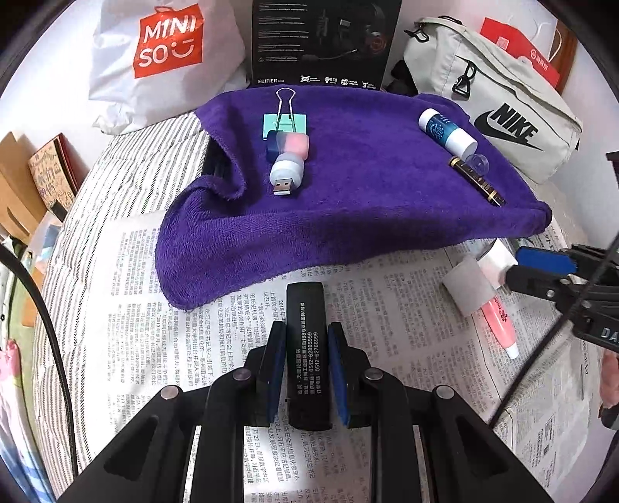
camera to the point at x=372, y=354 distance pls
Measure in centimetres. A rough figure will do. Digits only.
12
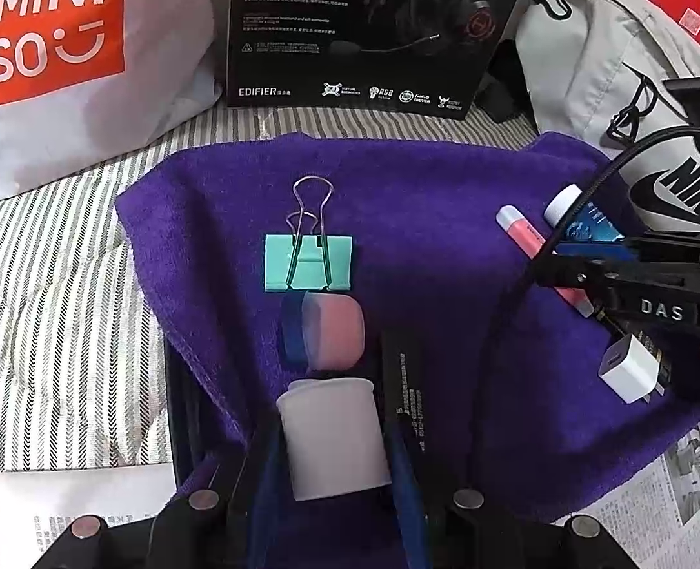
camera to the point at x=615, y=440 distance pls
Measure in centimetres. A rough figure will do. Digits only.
18
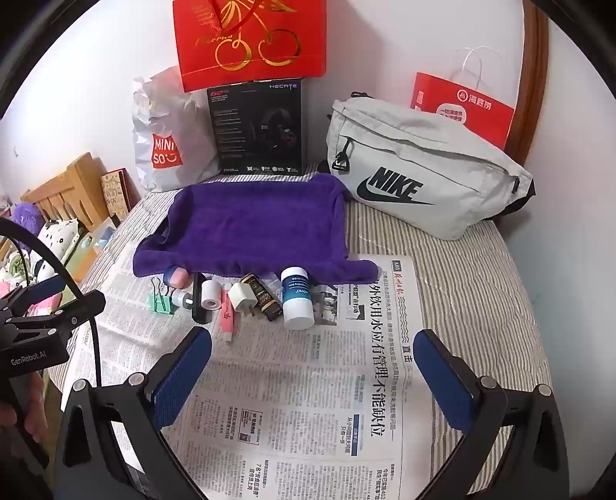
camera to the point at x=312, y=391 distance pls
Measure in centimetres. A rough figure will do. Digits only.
23
